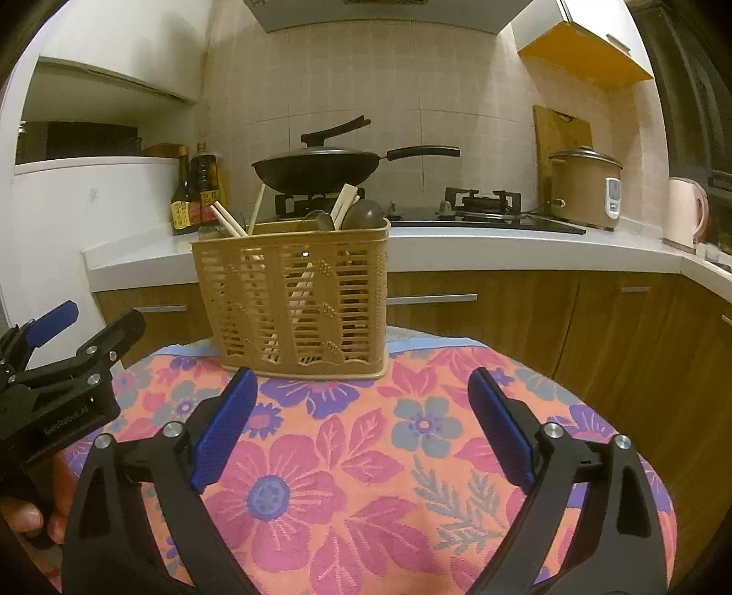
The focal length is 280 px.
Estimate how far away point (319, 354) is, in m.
0.261
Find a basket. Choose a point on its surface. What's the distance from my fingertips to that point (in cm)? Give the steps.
Where the fingertips would meet: pixel (366, 375), depth ≈ 12.9 cm
Basket: pixel (296, 304), depth ≈ 23.9 cm
Ahead = object depth − fingertip depth = 23.9 − 12.9 = 11.0 cm
Right of the fingertips ≈ -6.0 cm
Down from the fingertips ≈ -3.1 cm
Straight-line distance = √(ahead² + right² + down²) = √(11.0² + (-6.0)² + (-3.1)²) = 12.9 cm
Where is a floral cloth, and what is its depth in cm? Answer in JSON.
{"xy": [364, 486], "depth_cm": 16.0}
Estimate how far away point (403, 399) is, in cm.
24.0
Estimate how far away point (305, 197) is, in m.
0.655
